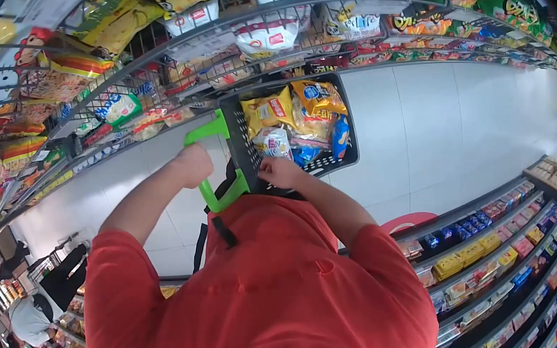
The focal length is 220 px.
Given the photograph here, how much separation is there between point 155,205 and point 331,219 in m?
0.351

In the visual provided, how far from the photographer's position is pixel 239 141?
758mm

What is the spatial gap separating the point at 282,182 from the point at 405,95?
1197mm

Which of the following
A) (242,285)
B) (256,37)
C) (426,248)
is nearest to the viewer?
(242,285)

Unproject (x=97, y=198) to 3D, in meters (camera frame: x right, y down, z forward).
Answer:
(-1.524, 0.192, 1.361)

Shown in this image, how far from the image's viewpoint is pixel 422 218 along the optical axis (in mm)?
1441

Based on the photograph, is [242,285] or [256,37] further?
[256,37]

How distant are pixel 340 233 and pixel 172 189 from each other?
0.344 m

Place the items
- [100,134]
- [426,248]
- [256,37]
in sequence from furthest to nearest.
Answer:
[426,248], [100,134], [256,37]

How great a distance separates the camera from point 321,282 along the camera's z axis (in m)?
0.254

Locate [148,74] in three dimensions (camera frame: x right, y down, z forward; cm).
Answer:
(-48.8, -39.1, 66.1)

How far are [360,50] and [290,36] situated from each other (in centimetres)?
57.1

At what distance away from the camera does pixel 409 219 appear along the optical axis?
1.454 m

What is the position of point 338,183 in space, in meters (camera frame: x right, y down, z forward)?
(0.381, 0.058, 1.343)

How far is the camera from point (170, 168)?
0.374 m

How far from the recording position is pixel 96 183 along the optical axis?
4.205 feet

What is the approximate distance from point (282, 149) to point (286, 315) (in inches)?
27.14

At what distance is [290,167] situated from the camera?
21.51 inches

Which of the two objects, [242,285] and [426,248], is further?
[426,248]

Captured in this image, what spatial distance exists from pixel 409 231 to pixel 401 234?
0.277 feet

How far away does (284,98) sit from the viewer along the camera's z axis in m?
0.762

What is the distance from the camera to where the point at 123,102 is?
1.851ft
